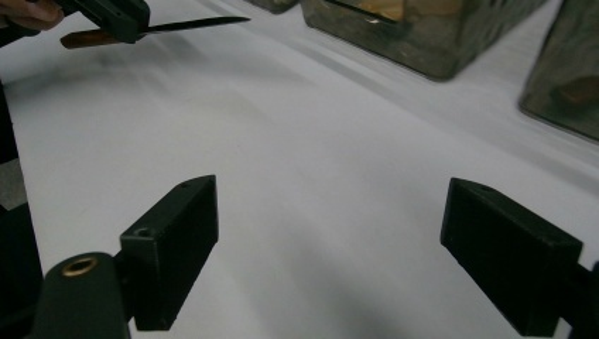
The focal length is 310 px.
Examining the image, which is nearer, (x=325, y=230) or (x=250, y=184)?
(x=325, y=230)

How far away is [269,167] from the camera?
19.0 cm

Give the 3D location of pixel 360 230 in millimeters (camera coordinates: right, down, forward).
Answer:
(31, 30, 153)

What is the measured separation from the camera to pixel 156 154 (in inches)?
8.66

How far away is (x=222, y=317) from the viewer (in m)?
0.14

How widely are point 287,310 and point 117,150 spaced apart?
0.594 feet

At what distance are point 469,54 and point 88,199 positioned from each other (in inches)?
10.68

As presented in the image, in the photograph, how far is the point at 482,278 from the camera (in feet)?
0.27

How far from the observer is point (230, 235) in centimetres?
16.8

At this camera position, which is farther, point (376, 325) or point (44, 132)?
point (44, 132)

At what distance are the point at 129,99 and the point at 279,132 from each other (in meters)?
0.16

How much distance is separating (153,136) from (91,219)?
7.2 centimetres

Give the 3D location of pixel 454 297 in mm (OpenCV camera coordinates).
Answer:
(65, 53, 126)

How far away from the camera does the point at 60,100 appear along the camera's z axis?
298 mm

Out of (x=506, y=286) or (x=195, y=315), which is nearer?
(x=506, y=286)

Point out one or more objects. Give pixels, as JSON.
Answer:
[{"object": "knife", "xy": [190, 26]}]

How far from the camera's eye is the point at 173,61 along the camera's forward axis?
11.58 inches

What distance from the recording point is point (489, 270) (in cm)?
7.8
